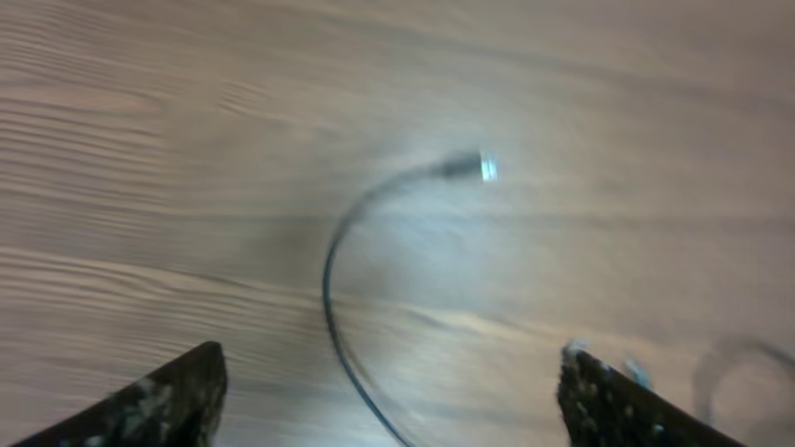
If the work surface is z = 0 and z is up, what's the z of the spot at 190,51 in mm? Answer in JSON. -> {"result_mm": 0}
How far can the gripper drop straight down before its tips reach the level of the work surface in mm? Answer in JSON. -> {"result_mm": 215}
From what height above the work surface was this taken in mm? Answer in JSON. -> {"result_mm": 311}
